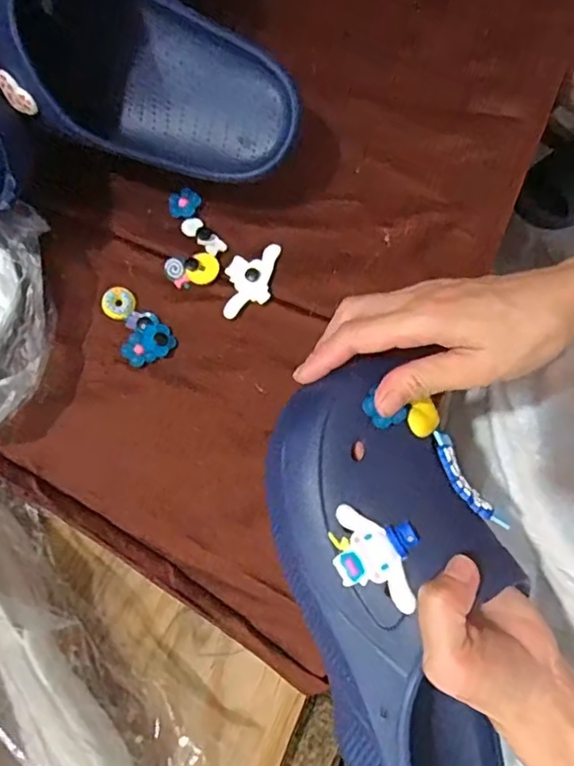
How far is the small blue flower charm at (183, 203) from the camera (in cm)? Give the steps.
Edge pixels: (168, 203), (202, 203)
True span ≈ 2.6 cm
Span in the image = 202 - 168 = 34 px
Focal length ≈ 590 px
Distance from the camera = focal length × true span / span in the image = 590 × 2.6 / 34 = 45.1 cm
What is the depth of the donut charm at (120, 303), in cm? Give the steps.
Edge pixels: (100, 303), (136, 303)
True span ≈ 2.7 cm
Span in the image = 136 - 100 = 36 px
Distance from the camera = focal length × true span / span in the image = 590 × 2.7 / 36 = 44.2 cm
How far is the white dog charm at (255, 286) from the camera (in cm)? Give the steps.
Edge pixels: (279, 245), (225, 318)
True span ≈ 6.6 cm
Span in the image = √((279 - 225)² + (318 - 245)²) = 91 px
Distance from the camera = focal length × true span / span in the image = 590 × 6.6 / 91 = 42.8 cm
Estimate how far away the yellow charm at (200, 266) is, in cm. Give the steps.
Edge pixels: (185, 268), (220, 268)
True span ≈ 2.6 cm
Span in the image = 220 - 185 = 35 px
Distance from the camera = focal length × true span / span in the image = 590 × 2.6 / 35 = 43.8 cm
